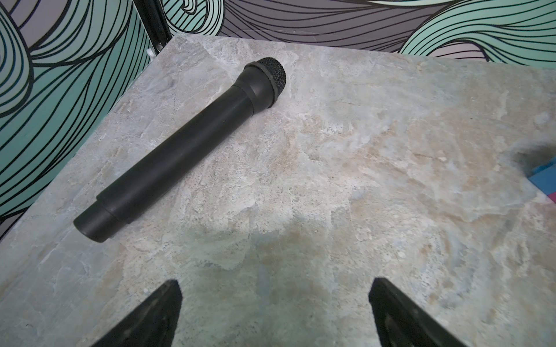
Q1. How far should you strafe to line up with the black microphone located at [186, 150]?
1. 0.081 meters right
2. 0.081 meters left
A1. 2. 0.081 meters left

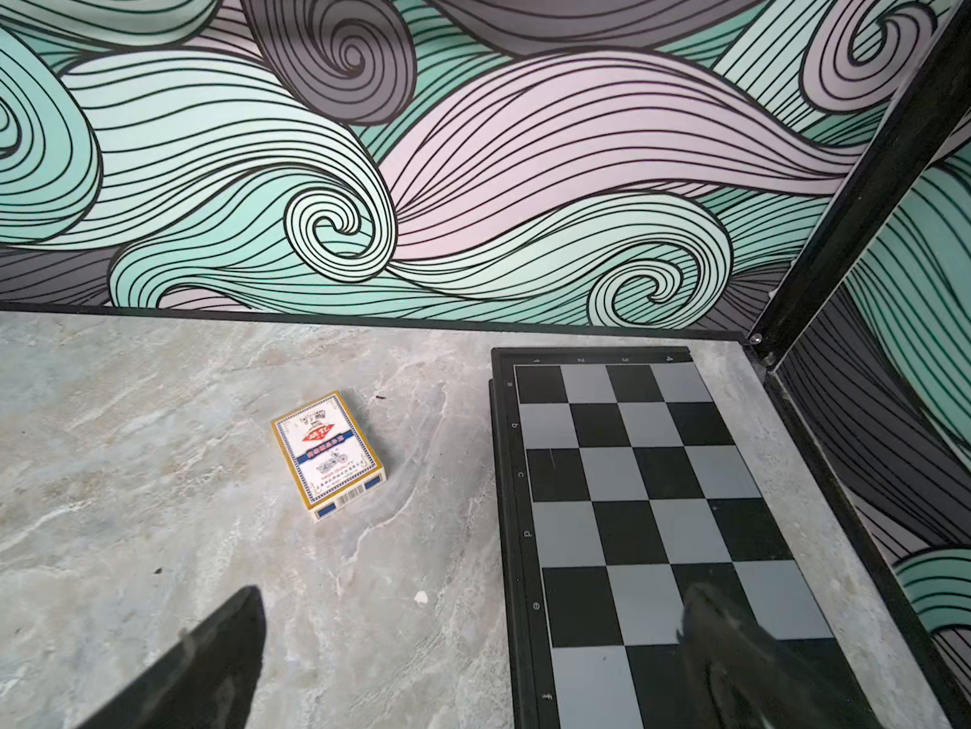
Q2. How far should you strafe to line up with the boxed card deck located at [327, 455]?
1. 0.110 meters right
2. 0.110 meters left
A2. 2. 0.110 meters left

